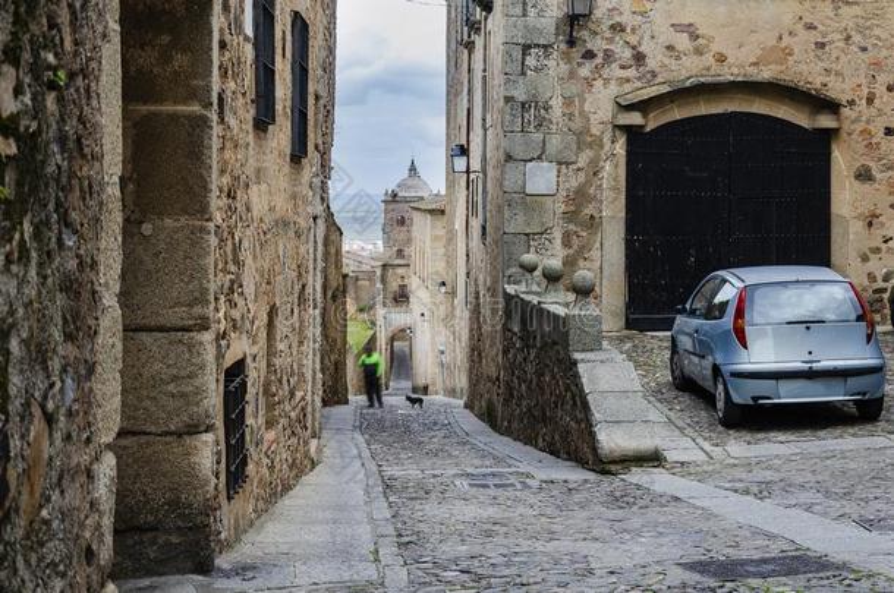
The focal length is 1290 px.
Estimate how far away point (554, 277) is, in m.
13.79
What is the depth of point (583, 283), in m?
11.38
